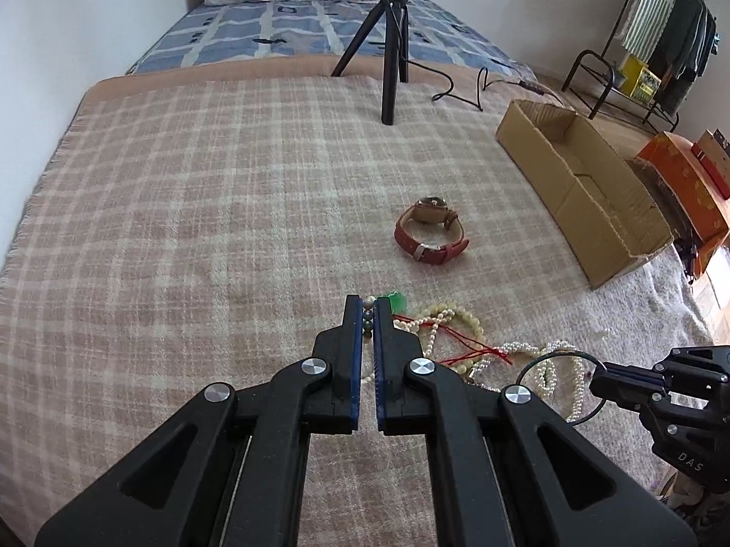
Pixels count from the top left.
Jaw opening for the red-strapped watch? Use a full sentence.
The width of the red-strapped watch is 5.9 cm.
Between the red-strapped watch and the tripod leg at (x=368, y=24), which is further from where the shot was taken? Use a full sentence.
Out of the tripod leg at (x=368, y=24) and the red-strapped watch, the one further from the camera is the tripod leg.
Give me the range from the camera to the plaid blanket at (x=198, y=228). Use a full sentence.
The z-distance from the camera to the plaid blanket at (x=198, y=228) is 23.8 cm.
